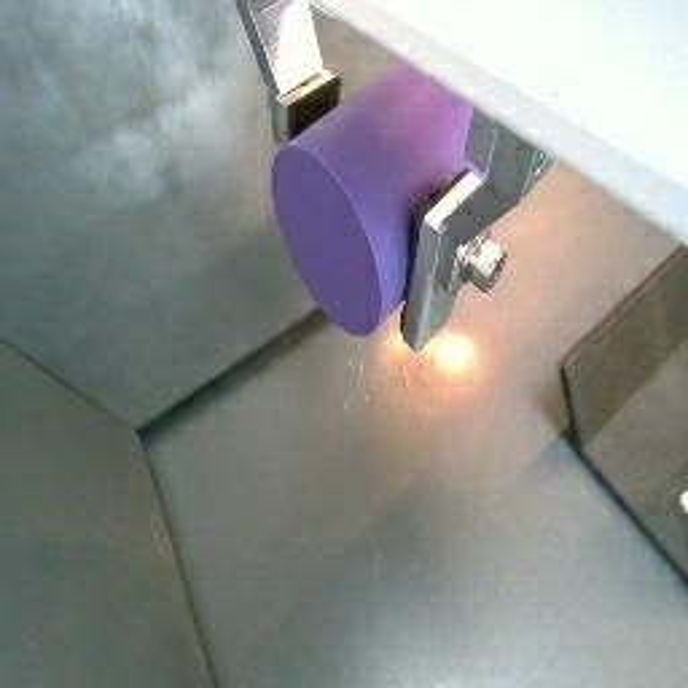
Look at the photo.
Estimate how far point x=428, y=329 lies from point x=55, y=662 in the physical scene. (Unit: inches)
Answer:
6.2 in.
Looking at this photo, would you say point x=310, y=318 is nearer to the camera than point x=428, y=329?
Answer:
Nope.
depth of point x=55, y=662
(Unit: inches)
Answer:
5.9 in.
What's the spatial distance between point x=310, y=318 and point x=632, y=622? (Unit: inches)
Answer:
8.3 in.
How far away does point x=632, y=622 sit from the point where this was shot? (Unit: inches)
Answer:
7.7 in.
